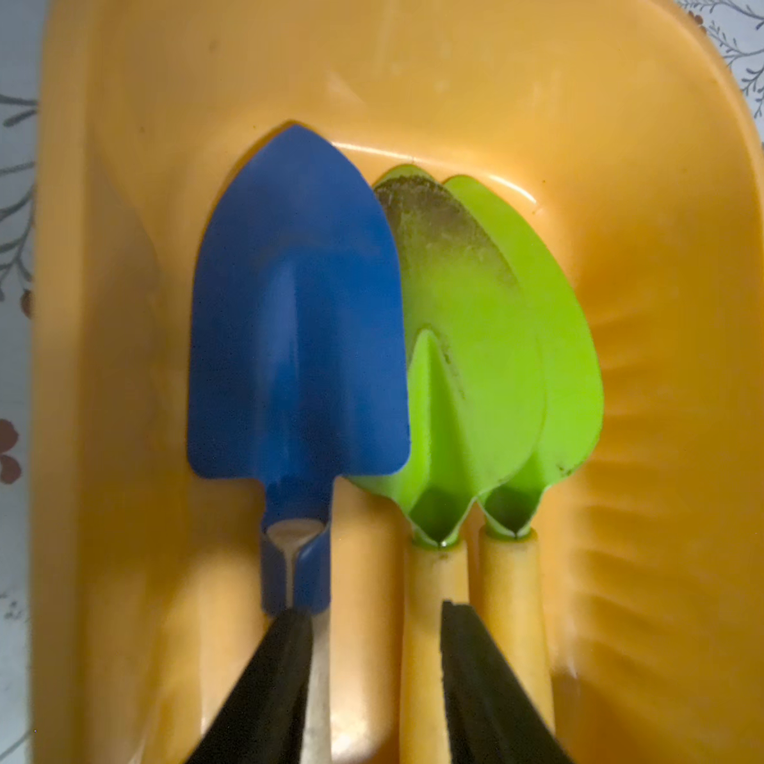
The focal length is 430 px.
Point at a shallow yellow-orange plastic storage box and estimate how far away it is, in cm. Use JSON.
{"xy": [577, 100], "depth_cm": 12.8}
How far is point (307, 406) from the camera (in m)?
0.114
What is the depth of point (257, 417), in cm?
11.5
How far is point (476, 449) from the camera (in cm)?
11.7
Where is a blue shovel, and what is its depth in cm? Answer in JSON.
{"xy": [296, 396], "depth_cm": 11.5}
